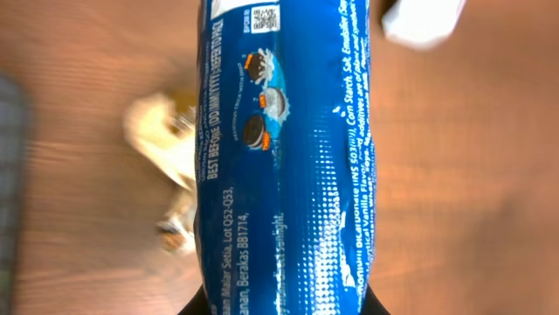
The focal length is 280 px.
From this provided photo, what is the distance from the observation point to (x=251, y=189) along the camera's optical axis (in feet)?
0.204

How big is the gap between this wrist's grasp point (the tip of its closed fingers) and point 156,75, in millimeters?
341

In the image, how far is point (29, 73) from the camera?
328 millimetres

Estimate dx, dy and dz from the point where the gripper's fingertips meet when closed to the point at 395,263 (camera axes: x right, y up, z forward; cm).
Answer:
(19.3, -14.1, 37.8)

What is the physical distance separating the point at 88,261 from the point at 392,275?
1.485 ft

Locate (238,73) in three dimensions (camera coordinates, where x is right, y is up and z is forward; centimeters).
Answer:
(-1.0, 2.0, 6.8)

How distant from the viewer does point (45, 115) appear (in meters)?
0.336

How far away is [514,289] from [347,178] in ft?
2.285

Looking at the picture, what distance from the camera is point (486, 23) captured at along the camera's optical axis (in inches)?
18.99

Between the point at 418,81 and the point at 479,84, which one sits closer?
the point at 418,81

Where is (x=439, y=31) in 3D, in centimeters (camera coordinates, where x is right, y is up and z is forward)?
(24.4, 19.5, 43.2)

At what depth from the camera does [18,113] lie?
0.328 metres

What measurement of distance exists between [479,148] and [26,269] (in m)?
0.696

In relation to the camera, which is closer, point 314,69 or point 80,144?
point 314,69

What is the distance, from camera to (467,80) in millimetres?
481

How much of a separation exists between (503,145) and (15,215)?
0.748m

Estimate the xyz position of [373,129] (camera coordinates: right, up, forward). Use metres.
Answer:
(0.145, 0.047, 0.444)

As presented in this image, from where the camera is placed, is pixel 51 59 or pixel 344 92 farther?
pixel 51 59

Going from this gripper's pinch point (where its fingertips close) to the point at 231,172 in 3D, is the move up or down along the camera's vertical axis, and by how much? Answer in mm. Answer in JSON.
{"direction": "up", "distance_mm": 31}

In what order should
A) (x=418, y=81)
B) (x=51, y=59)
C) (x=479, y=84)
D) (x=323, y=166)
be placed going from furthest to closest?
(x=479, y=84) → (x=418, y=81) → (x=51, y=59) → (x=323, y=166)

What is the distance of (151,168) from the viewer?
14.51 inches

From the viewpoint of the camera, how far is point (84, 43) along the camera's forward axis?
0.340 m

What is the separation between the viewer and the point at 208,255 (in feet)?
0.215

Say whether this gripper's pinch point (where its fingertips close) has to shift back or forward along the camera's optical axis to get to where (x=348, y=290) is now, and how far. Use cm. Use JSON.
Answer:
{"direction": "back", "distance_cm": 3.6}

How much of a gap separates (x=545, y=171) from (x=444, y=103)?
0.895 feet

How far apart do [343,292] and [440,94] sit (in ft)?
1.642

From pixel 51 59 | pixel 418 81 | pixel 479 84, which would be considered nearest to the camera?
pixel 51 59
